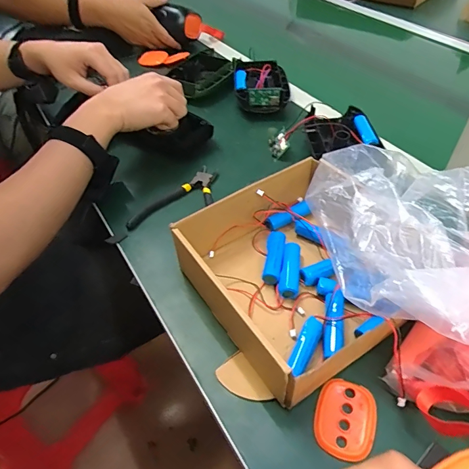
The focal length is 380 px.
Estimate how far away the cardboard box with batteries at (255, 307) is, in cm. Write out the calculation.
Endpoints: (225, 197), (326, 382)
Actual size ≈ 22.0 cm
Apparent size = √((326 − 225)² + (382 − 197)²) = 211 px
Distance from the camera = focal length × actual size ÷ apparent size = 380 × 22.0 ÷ 211 = 39.6 cm
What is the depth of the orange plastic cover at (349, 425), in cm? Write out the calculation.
Endpoints: (345, 380), (345, 462)
Actual size ≈ 7.0 cm
Apparent size = 462 − 380 = 82 px
Distance from the camera = focal length × actual size ÷ apparent size = 380 × 7.0 ÷ 82 = 32.4 cm
